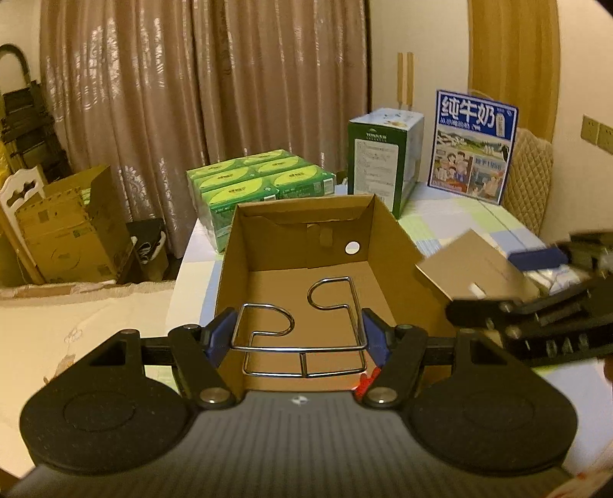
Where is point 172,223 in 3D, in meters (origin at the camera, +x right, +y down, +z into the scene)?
(-0.762, -0.122, 1.599)

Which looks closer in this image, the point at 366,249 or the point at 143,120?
the point at 366,249

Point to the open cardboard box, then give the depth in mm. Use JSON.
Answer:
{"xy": [307, 245], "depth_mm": 448}

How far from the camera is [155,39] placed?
3.338 ft

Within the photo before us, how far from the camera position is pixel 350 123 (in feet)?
1.757

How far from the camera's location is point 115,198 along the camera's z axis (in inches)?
38.69

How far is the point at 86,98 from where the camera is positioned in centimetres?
109.2

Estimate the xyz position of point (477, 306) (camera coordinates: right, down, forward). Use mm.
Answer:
(99, 35, 134)

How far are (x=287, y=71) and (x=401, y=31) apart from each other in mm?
593

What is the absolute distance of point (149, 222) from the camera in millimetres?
1515

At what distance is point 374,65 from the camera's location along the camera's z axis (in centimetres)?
119.2

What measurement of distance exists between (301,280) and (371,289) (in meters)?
0.110

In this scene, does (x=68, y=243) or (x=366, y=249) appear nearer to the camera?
(x=366, y=249)

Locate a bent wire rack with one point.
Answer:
[303,330]

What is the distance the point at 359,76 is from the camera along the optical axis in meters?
1.284

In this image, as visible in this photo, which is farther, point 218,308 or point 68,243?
point 68,243

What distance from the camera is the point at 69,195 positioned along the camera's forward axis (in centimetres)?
73.2

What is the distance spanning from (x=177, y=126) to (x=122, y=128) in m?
0.321

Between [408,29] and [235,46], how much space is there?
79.6cm
